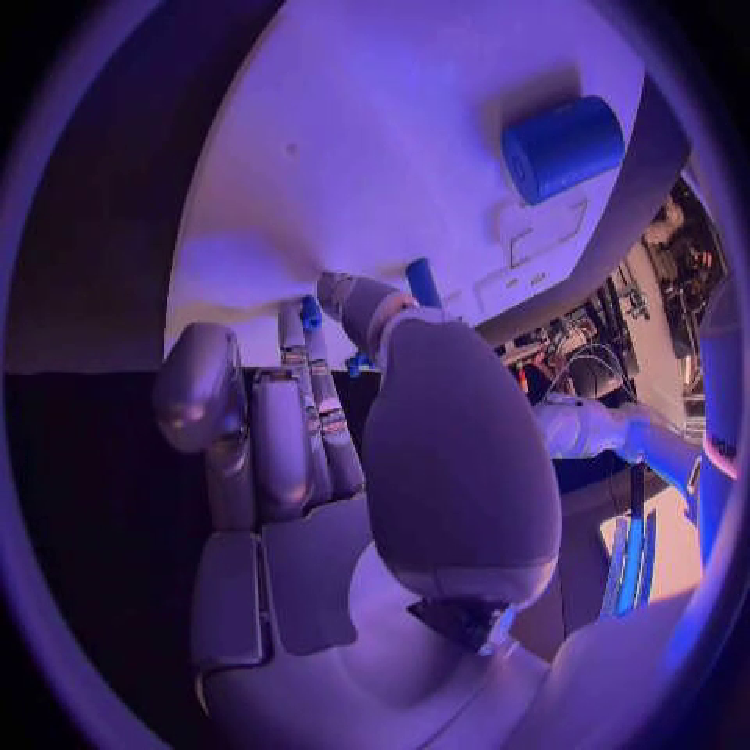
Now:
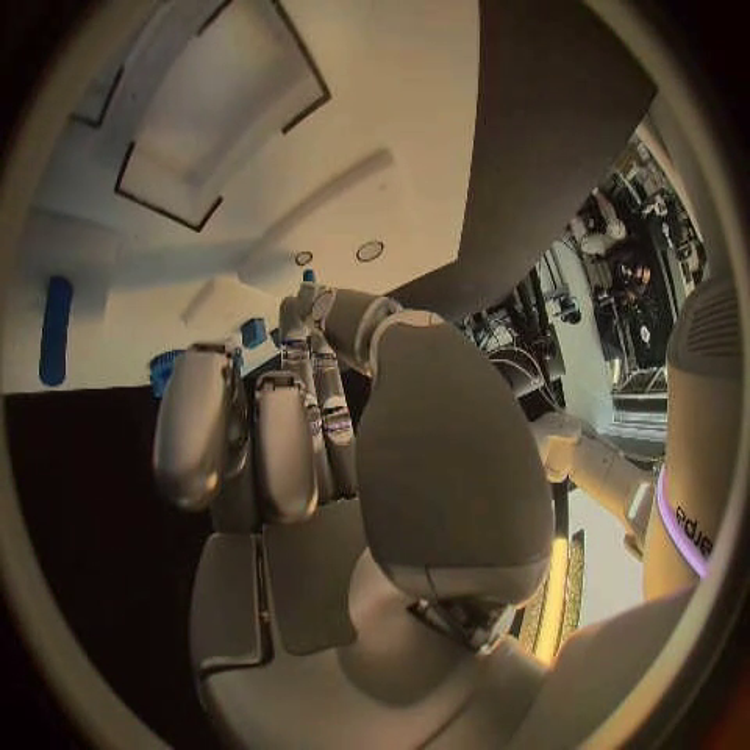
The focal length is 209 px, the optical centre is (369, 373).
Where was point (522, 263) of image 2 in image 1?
[604, 273]
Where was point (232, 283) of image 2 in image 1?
[470, 292]
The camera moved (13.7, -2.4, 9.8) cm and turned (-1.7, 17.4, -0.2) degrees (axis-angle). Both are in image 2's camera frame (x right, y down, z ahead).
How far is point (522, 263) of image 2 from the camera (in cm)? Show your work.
Match in image 1: (604, 273)
Lens distortion: too large to triangulate
Depth ~ 29.6 cm
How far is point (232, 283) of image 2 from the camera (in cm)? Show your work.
Match in image 1: (470, 292)
Lens distortion: too large to triangulate
Depth ~ 12.1 cm
